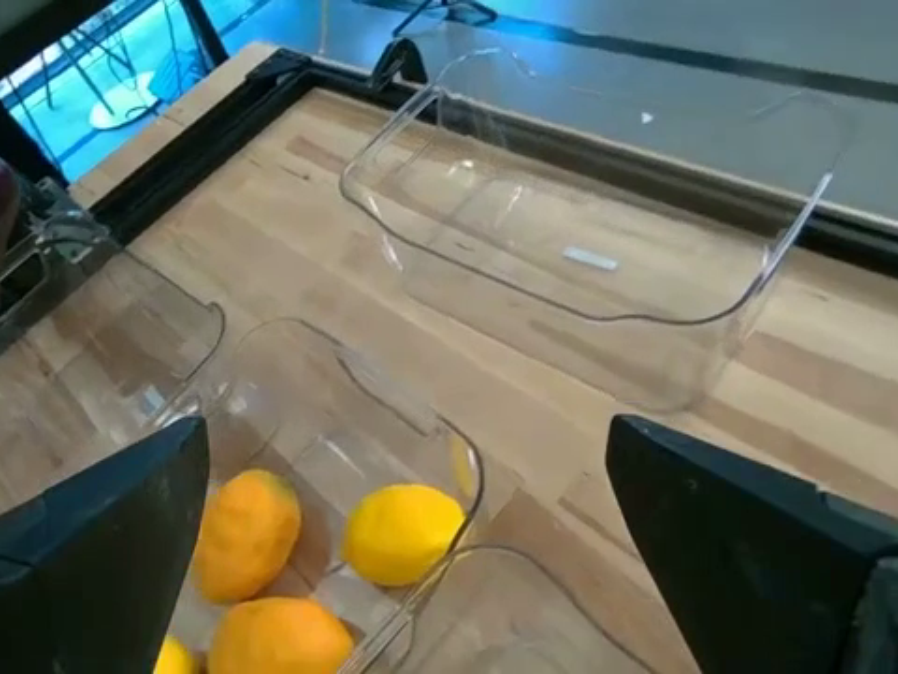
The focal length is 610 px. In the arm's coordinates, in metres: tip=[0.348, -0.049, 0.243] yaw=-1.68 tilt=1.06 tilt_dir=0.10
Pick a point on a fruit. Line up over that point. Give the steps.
Fruit: at (279, 635)
Going straight down, the gripper lands: below the picture
Gap right in the picture ≈ -0.125 m
Gap up in the picture ≈ 0.017 m
Picture right, in the arm's axes = (cos(yaw), sin(yaw)) = (cos(-1.68), sin(-1.68)) = (-0.109, -0.994)
Picture up, in the arm's axes = (-sin(yaw), cos(yaw)) = (0.994, -0.109)
Move = gap right · picture right + gap up · picture up = -0.125 · (-0.109, -0.994) + 0.017 · (0.994, -0.109) = (0.031, 0.122) m
Target = tip + move = (0.348, -0.049) + (0.031, 0.122) = (0.379, 0.073) m
Distance to move = √(0.031² + 0.122²) = 0.126 m
Lined up already (within 0.02 m)? 0.126 ≥ 0.02, so no
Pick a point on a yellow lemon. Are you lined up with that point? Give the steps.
Yellow lemon: at (408, 517)
Going straight down, the gripper lands: below the picture
Gap right in the picture ≈ -0.059 m
Gap up in the picture ≈ 0.072 m
Picture right, in the arm's axes = (cos(yaw), sin(yaw)) = (cos(-1.68), sin(-1.68)) = (-0.109, -0.994)
Picture up, in the arm's axes = (-sin(yaw), cos(yaw)) = (0.994, -0.109)
Move = gap right · picture right + gap up · picture up = -0.059 · (-0.109, -0.994) + 0.072 · (0.994, -0.109) = (0.078, 0.051) m
Target = tip + move = (0.348, -0.049) + (0.078, 0.051) = (0.426, 0.002) m
Distance to move = √(0.078² + 0.051²) = 0.093 m
Lined up (within 0.02 m)? 0.093 ≥ 0.02, so no
